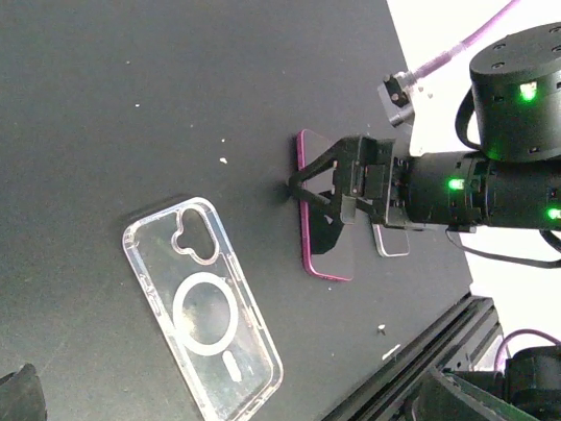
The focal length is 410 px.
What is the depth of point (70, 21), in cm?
25.7
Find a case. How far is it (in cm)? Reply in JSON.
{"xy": [181, 257], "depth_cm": 27.8}
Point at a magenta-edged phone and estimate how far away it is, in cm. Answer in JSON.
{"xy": [327, 252], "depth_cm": 39.4}
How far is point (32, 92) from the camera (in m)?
0.231
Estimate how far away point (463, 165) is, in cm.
28.0
